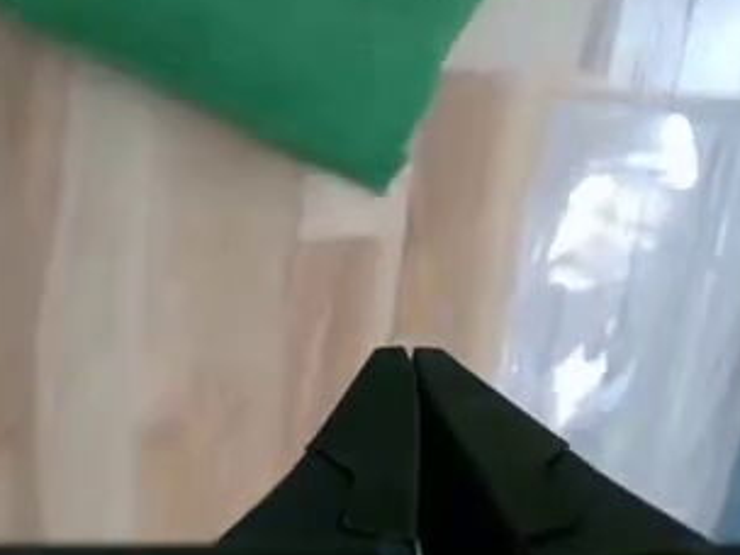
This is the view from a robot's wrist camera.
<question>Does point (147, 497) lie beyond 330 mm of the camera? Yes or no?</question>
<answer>no</answer>
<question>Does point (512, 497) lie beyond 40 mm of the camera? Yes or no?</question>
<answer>yes</answer>
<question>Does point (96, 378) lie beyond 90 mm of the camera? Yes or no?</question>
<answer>yes</answer>
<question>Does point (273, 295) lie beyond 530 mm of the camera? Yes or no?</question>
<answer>no</answer>
